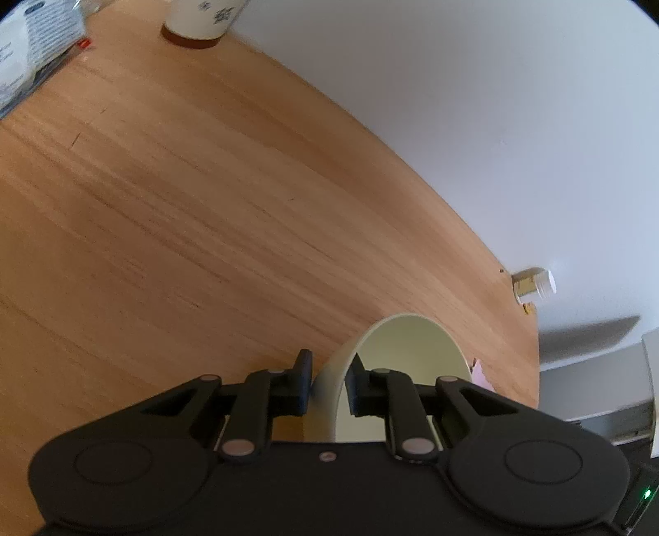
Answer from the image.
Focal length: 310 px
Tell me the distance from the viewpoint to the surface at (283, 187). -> 8.9 inches or so.
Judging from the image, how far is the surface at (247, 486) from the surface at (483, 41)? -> Approximately 13.8 inches.
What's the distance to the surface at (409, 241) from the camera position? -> It's 11.8 inches away.
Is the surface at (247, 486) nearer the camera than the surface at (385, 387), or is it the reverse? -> The surface at (247, 486), by the look of it.
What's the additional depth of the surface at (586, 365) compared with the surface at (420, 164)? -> Roughly 4.7 inches.
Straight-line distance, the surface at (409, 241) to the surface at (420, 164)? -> roughly 4.7 inches
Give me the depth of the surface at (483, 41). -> It's about 8.1 inches away.
